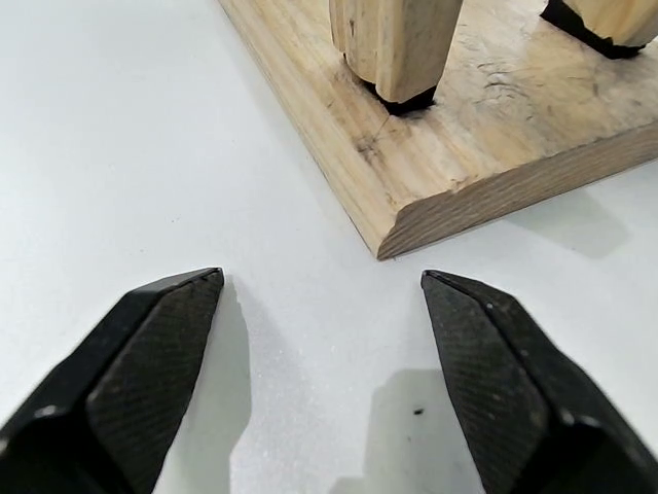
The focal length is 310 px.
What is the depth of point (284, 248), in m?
0.113
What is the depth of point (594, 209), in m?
0.129
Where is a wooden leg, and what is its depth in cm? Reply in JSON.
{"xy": [394, 41], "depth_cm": 8.2}
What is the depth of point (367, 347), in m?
0.098
